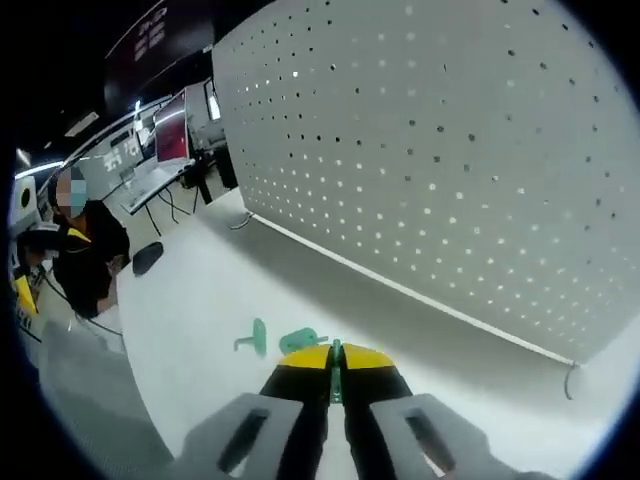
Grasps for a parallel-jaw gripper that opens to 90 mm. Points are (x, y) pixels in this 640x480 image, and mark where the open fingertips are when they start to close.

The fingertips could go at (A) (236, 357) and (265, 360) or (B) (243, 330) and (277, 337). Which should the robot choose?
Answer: B

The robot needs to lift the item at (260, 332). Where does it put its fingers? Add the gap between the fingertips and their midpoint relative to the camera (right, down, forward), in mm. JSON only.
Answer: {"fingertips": [[245, 332], [273, 334]], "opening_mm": 37, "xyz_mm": [-90, 107, 231]}

